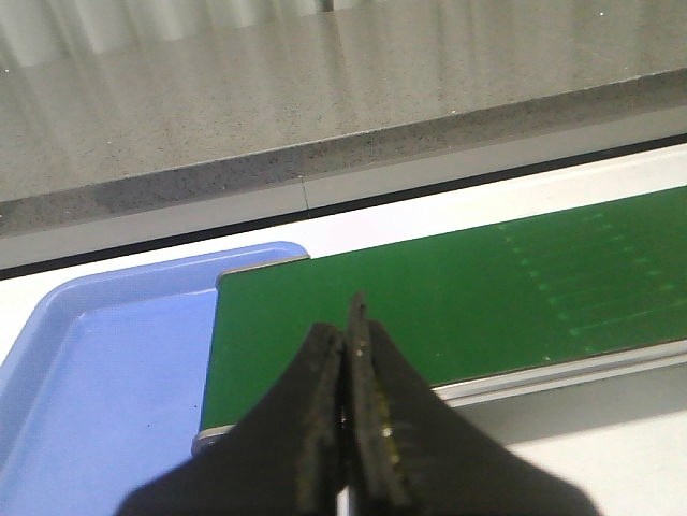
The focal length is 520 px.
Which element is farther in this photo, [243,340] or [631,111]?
[631,111]

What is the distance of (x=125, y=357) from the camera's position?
47.3 centimetres

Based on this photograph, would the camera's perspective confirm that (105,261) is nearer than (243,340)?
No

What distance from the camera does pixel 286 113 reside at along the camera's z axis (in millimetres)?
652

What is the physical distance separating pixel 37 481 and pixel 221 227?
312mm

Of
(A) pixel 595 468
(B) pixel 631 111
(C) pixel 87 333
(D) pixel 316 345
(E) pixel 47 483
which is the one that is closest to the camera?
(D) pixel 316 345

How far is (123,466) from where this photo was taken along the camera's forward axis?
14.97 inches

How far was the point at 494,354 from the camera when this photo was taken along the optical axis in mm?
326

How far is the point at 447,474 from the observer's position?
0.060 metres

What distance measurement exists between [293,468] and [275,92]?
70.8 cm

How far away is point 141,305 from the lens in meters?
0.529

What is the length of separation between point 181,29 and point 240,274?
871mm

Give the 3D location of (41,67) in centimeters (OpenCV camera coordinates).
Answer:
(-60.6, -33.3, 106.2)

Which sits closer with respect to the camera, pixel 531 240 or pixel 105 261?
pixel 531 240

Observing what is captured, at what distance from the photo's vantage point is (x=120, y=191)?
572 mm

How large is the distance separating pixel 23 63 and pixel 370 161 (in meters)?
0.898

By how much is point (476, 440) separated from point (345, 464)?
0.038 metres

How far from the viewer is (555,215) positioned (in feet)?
1.416

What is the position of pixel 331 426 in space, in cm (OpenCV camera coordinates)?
(-0.2, 2.8, 7.8)

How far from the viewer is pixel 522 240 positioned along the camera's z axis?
0.412 m

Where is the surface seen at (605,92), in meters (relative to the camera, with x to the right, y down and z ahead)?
(0.282, -0.152, 0.572)

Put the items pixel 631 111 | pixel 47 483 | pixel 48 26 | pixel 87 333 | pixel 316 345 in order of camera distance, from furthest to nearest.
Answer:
pixel 48 26 → pixel 631 111 → pixel 87 333 → pixel 47 483 → pixel 316 345

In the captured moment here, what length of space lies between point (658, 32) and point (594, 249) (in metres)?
0.451
